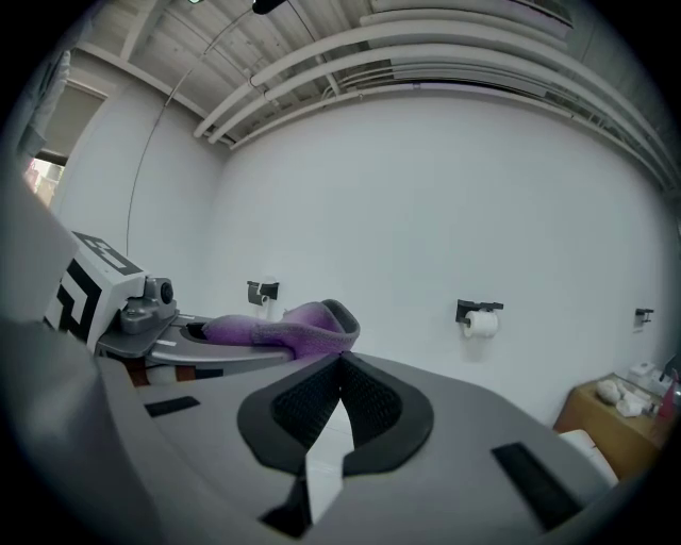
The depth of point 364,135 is 80cm.
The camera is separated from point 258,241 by 102cm.
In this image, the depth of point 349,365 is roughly 9cm.
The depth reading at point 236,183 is 123cm.
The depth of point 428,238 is 65cm.
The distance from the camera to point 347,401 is 9cm.
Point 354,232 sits 78cm from the camera.
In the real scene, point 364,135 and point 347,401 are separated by 119cm, point to point.
